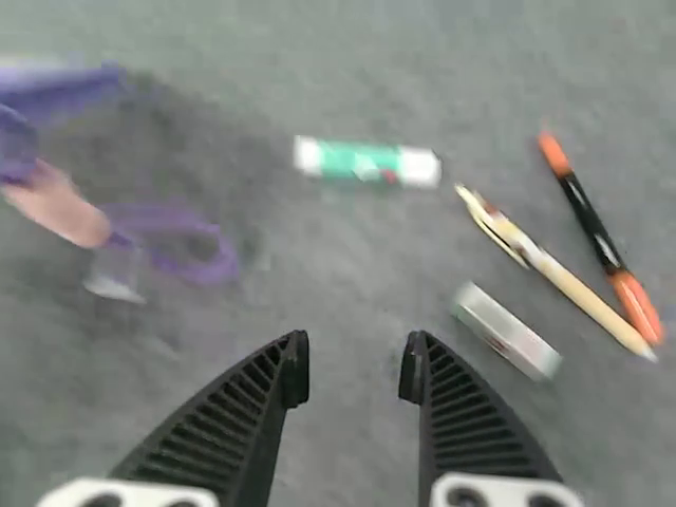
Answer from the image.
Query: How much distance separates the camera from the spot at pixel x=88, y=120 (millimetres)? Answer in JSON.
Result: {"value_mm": 280}
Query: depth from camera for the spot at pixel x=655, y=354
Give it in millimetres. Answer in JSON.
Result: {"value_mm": 274}
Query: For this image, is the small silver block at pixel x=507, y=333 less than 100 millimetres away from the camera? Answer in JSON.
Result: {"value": false}
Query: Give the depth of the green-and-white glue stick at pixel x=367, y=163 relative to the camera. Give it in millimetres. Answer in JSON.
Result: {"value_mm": 277}
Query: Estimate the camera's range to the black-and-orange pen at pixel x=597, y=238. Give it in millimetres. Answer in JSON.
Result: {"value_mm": 280}
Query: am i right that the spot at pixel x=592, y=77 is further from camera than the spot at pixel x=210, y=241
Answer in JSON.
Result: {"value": true}
